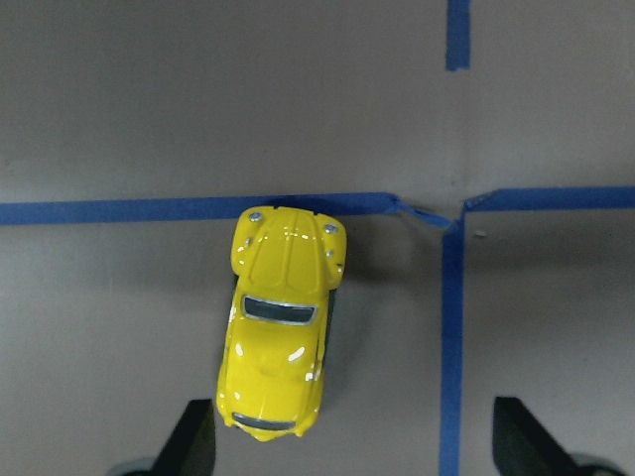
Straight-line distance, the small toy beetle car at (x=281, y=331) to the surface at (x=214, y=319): 5.2 cm.
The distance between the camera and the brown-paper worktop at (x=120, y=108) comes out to 20.3 cm.
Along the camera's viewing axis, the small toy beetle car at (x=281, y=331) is 18.3 cm out.
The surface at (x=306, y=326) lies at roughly 18.4 cm from the camera.
